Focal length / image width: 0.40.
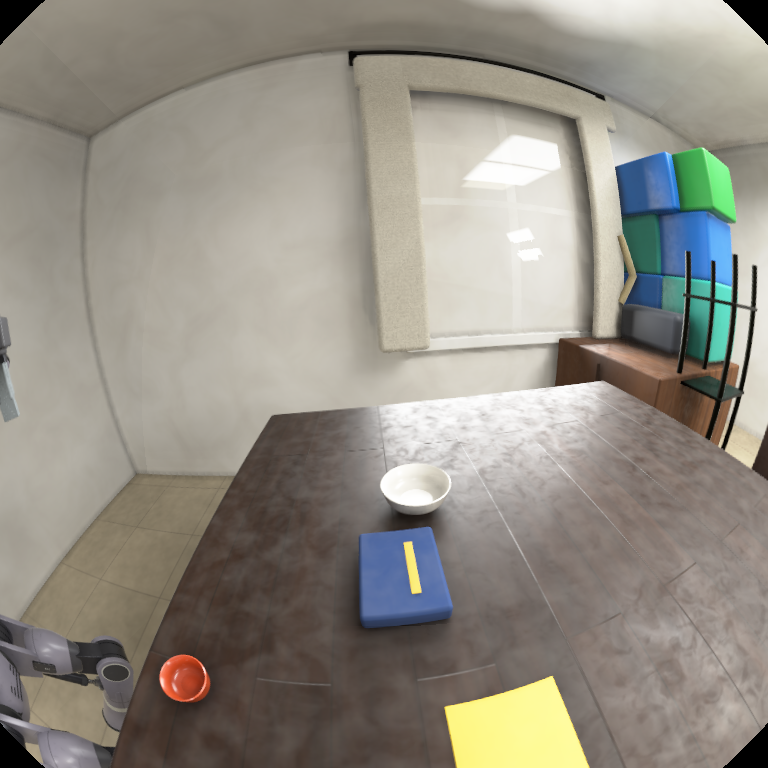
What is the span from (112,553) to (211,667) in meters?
1.688

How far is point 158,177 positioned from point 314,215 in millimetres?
1101

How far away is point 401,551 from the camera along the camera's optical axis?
0.381 m

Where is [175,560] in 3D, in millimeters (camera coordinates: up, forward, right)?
(-893, 1132, -1055)

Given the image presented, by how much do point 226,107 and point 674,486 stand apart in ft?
8.215

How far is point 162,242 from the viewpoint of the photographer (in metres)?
1.372

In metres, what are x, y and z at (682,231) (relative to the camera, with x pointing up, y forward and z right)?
(0.831, 0.963, 1.627)

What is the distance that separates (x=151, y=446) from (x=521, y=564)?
238.4 centimetres

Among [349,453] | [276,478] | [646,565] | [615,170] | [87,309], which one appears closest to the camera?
[646,565]

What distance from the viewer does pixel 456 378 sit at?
177.1 centimetres

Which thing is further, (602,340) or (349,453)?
(602,340)

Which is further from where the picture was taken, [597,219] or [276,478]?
[597,219]

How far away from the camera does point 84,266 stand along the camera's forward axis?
1322 mm

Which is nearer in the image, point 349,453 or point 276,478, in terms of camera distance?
point 276,478

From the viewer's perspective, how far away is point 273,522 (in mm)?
482

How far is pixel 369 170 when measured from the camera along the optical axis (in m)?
1.218

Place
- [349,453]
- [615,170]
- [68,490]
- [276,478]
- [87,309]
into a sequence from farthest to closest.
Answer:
1. [87,309]
2. [615,170]
3. [68,490]
4. [349,453]
5. [276,478]

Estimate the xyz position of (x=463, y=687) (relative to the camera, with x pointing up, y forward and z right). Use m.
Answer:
(-0.318, 0.203, 0.083)

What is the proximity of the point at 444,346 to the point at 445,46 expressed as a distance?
194.6 cm

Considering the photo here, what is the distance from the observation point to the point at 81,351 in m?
1.368

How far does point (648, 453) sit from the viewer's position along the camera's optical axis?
52.8 cm

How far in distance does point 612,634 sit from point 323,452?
666 millimetres

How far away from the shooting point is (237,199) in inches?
53.23
